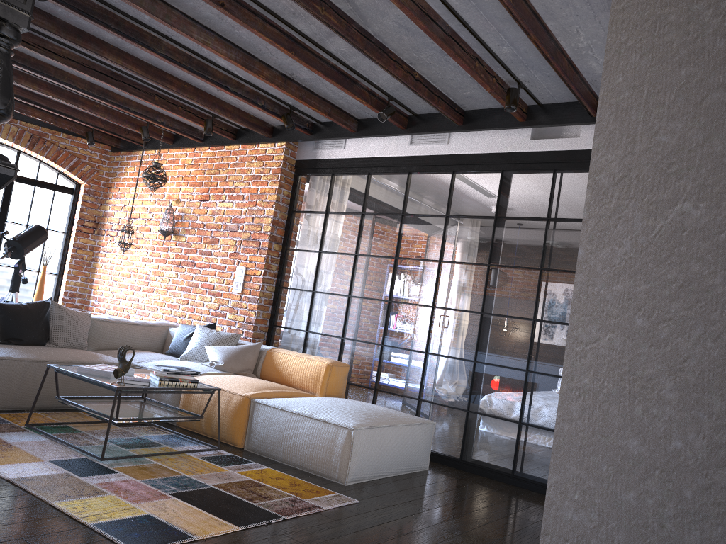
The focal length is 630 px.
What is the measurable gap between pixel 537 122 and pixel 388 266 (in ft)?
5.57

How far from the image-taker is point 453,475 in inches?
176

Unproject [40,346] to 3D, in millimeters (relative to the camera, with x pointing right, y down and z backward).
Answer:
(-2482, 545, -4843)

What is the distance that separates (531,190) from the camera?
15.6 ft

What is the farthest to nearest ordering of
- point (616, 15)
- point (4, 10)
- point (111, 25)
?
1. point (111, 25)
2. point (4, 10)
3. point (616, 15)

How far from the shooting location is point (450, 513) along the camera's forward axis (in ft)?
11.5

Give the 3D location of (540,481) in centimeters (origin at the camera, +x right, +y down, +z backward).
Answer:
(123, 143, -437)

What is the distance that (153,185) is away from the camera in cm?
656

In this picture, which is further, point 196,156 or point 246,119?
point 196,156

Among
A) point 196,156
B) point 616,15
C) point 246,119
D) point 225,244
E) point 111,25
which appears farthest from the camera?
point 196,156

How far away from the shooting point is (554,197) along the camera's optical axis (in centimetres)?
463

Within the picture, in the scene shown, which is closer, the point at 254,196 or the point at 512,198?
the point at 512,198

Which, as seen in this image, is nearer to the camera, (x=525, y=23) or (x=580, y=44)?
(x=525, y=23)

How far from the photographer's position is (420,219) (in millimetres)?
5277

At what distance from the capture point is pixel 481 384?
4735mm

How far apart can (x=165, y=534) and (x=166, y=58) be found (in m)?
3.32

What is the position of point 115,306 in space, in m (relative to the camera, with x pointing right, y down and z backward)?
(-2.86, 0.35, -7.26)

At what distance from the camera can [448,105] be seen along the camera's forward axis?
4686 millimetres

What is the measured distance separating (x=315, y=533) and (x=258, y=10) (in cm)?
296

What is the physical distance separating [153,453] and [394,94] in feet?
10.00

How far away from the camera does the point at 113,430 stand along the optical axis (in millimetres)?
4166

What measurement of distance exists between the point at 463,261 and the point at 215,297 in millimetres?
2649

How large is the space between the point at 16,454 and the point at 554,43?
3.65 meters
